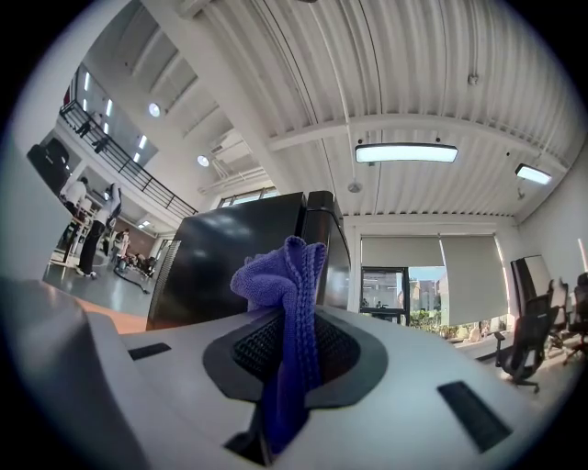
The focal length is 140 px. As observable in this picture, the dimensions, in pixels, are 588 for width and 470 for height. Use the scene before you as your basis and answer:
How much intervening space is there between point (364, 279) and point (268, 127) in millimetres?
3020

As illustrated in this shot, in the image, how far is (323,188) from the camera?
2365 mm

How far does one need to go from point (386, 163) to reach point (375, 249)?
170.3 centimetres

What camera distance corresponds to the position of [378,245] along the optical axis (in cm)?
270.5

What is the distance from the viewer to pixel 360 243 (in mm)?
2754

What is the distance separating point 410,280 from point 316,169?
2725mm

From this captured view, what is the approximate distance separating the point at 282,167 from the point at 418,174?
6.889 feet

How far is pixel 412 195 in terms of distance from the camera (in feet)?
6.558

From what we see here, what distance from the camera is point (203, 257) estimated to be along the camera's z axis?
0.193 meters

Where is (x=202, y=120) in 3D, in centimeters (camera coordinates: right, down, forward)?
(-374.0, -455.3, 382.5)

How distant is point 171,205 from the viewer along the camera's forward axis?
4775 millimetres

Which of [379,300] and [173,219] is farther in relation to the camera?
[173,219]

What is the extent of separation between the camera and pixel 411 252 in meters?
2.394

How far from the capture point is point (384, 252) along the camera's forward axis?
259.9 centimetres

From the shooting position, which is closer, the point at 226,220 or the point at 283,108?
the point at 226,220

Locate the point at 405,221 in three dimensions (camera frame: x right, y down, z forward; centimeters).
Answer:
(217.8, -31.4, 241.1)

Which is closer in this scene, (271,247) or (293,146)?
(271,247)
